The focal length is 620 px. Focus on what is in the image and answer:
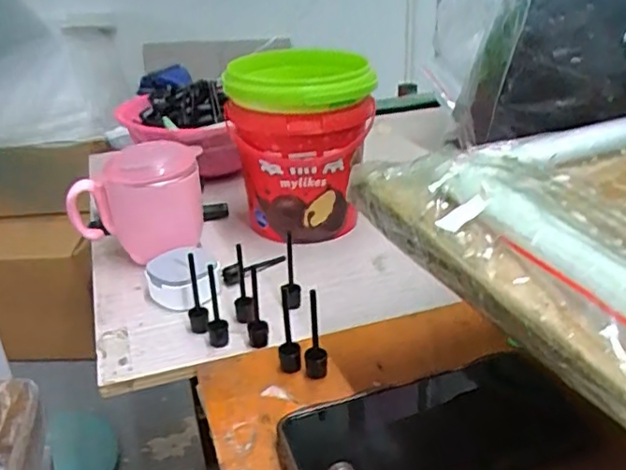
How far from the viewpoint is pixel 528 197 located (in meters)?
0.287

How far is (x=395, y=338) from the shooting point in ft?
1.425

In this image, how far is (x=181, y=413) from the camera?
1.394 m

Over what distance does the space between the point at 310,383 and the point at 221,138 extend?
339 mm

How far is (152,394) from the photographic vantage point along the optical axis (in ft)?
4.567

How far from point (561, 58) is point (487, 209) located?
18.9 centimetres

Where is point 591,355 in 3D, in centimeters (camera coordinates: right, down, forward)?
(9.4, 4.0, 20.7)

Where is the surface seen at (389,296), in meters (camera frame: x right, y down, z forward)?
(0.062, 0.050, 0.501)

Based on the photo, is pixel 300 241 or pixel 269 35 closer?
pixel 300 241

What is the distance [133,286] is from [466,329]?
0.270 m

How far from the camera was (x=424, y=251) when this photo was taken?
29.5 centimetres

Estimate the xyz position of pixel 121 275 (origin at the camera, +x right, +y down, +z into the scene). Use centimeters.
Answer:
(-16.6, 3.5, 53.3)

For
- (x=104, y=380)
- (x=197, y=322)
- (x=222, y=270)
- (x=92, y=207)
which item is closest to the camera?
(x=104, y=380)

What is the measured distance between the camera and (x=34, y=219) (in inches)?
62.03

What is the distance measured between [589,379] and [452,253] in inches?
3.50

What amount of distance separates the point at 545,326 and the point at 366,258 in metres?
0.326

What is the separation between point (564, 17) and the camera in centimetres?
40.6

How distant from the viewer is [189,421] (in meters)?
1.381

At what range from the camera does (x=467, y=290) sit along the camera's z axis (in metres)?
0.267

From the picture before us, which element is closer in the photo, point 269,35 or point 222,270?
point 222,270

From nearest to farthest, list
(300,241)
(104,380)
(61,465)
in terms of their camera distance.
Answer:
(104,380) < (300,241) < (61,465)

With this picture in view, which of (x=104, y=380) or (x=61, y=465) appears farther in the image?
(x=61, y=465)

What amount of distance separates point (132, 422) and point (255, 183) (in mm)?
1020
